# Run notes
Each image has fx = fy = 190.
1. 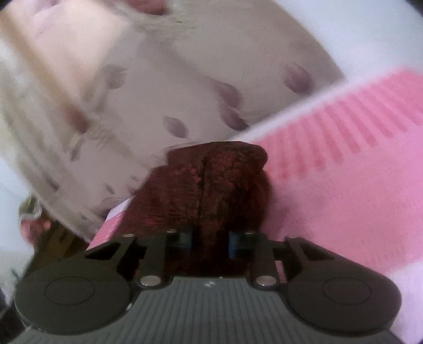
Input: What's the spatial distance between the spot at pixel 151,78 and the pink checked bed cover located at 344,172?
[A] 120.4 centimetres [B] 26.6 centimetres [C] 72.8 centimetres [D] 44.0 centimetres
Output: [D]
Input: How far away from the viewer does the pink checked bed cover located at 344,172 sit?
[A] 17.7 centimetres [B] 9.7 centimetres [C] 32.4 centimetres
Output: [A]
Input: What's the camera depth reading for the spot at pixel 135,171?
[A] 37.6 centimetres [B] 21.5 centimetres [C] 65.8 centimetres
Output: [C]
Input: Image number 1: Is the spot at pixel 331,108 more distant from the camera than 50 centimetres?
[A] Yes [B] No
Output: [B]
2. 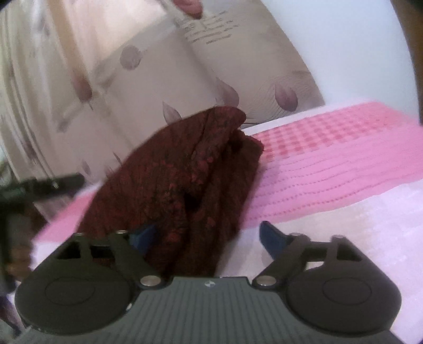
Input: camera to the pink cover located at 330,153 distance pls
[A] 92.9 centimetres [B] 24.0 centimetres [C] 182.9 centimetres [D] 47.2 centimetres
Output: [B]
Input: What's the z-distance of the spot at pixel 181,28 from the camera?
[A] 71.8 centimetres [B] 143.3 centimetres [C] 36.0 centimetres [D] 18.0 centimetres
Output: [C]
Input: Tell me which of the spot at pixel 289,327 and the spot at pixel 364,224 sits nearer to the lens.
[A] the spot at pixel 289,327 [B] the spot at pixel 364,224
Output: [A]
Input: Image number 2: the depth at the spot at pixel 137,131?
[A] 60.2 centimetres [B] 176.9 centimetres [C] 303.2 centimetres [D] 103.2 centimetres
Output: [A]
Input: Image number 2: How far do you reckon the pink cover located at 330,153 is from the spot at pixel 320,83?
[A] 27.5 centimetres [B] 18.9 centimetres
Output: [A]
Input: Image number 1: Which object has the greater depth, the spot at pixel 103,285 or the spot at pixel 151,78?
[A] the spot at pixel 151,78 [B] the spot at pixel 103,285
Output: [A]
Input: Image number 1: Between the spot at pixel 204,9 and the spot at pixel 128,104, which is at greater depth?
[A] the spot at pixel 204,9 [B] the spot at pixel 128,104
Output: [B]
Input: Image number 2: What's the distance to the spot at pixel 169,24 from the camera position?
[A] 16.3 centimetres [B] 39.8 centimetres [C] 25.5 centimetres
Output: [B]
